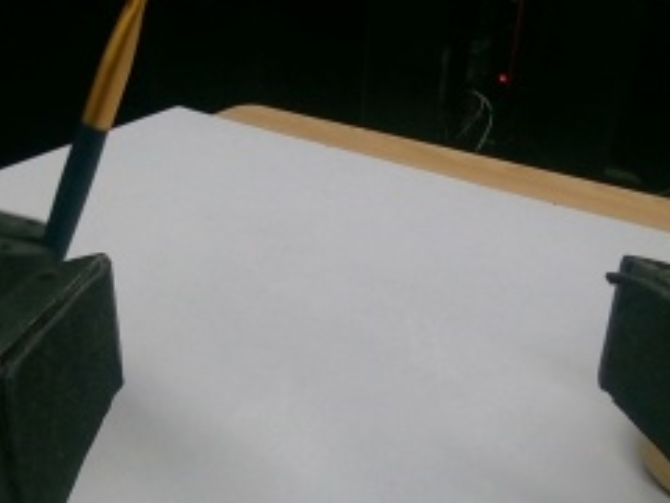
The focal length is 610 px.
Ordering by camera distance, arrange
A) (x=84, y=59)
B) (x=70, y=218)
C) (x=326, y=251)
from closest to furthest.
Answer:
1. (x=70, y=218)
2. (x=326, y=251)
3. (x=84, y=59)

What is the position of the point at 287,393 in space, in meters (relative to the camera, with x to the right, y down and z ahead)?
(-0.021, 0.064, 0.270)

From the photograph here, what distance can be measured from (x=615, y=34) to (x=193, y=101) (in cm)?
104.0

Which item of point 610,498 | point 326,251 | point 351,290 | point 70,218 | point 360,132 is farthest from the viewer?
point 360,132

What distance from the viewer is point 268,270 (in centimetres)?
35.9

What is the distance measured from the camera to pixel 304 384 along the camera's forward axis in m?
0.274

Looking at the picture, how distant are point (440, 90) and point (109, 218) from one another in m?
1.352

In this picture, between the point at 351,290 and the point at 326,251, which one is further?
the point at 326,251

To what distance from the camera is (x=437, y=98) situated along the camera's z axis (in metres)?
1.624

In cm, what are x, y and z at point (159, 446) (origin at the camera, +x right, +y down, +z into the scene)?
(-7.2, 8.0, 24.4)

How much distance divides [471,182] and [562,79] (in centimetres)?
128.6

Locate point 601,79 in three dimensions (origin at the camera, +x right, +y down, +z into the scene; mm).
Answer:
(665, -430, 1543)

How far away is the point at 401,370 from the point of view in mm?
280

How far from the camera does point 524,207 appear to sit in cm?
42.4

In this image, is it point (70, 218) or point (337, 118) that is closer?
point (70, 218)

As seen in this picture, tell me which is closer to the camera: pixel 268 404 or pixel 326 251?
pixel 268 404

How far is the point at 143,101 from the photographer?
141.9 cm

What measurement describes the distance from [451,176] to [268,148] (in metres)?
0.158

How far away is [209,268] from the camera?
36.2 centimetres

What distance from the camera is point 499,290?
13.22 inches

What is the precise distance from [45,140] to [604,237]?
3.802ft

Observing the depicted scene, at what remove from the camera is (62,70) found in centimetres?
122.0

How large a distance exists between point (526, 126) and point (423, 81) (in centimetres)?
44.7
